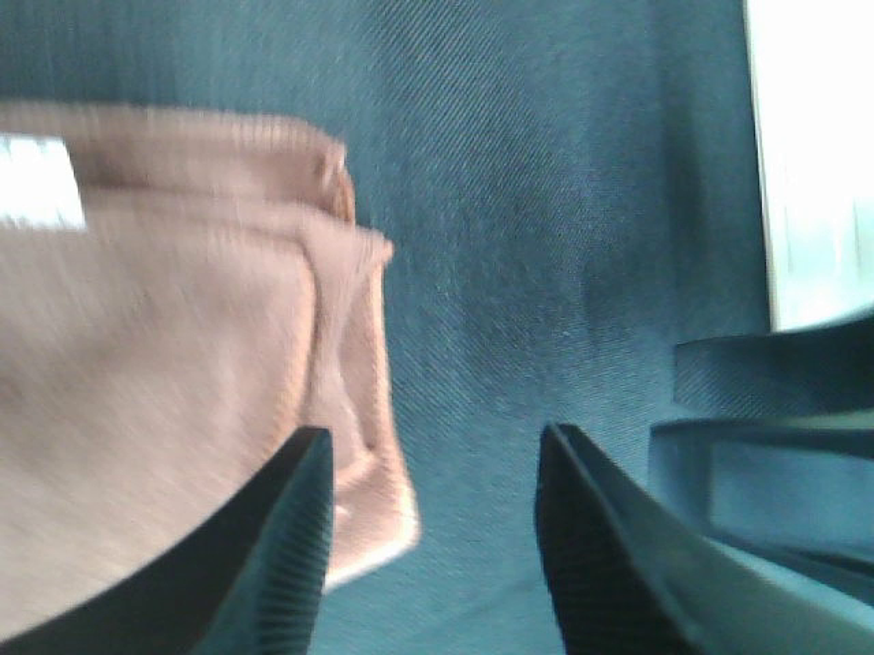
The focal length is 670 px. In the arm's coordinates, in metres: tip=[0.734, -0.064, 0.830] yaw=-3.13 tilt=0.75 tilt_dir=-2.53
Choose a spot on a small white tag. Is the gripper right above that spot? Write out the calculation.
Small white tag: pixel (37, 180)
Going straight down, the gripper lands at: (230, 413)
Offset right in the picture ~ -0.049 m
Offset up in the picture ~ 0.061 m
Picture right, in the arm's axes = (cos(yaw), sin(yaw)) = (cos(-3.13), sin(-3.13)) = (-1.000, -0.012)
Picture up, in the arm's axes = (-sin(yaw), cos(yaw)) = (0.012, -1.000)
Move = offset right * picture right + offset up * picture up = -0.049 * (-1.000, -0.012) + 0.061 * (0.012, -1.000) = (0.050, -0.060) m
New position = tip + move = (0.734, -0.064) + (0.050, -0.060) = (0.784, -0.124) m
Distance to move = sqrt(0.050**2 + (-0.060)**2) = 0.078 m
Lined up (within 0.02 m)? 0.078 >= 0.02, so no
